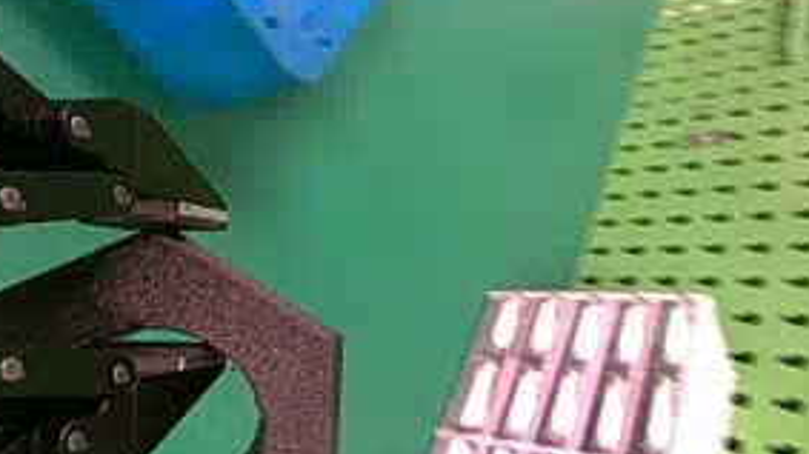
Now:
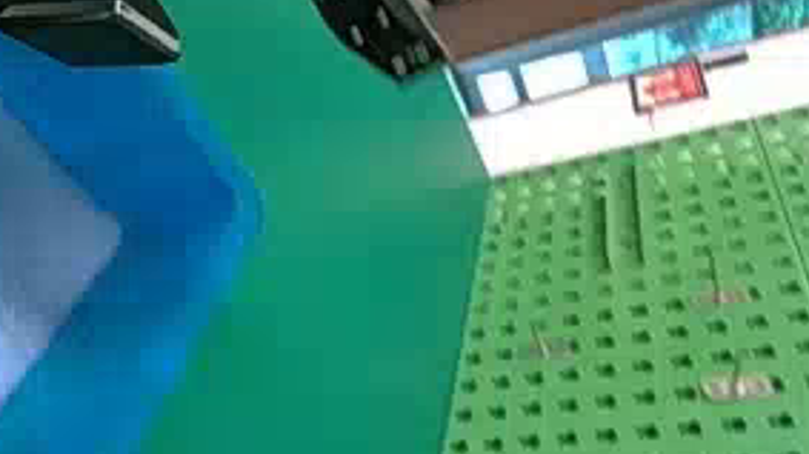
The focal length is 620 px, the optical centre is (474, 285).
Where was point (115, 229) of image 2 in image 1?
out of view
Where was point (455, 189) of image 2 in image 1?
out of view
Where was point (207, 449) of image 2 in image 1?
[391, 133]
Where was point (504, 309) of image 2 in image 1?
[665, 105]
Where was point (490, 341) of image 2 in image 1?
[646, 133]
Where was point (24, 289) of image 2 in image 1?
out of view
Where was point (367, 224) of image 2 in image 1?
out of view
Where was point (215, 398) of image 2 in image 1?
[400, 92]
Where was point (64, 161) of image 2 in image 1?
out of view
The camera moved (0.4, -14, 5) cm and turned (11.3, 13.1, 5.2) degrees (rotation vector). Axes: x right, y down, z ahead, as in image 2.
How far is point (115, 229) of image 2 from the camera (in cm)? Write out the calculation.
In image 1: out of view, so can't triangulate
Depth by eye: about 40.7 cm
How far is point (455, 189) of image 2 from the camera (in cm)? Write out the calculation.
In image 1: out of view, so can't triangulate
Depth by eye: about 107.8 cm
